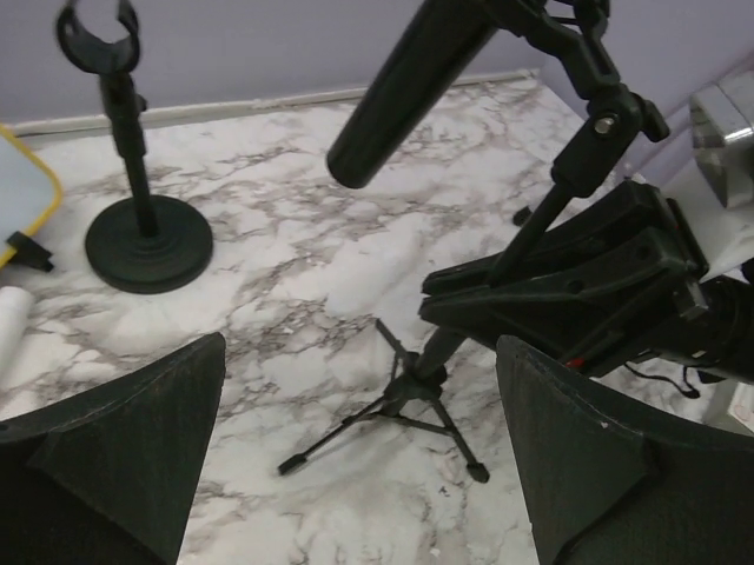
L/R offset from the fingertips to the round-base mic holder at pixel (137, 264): left by 0.211 m
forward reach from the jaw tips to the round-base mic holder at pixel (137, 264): 0.199 m
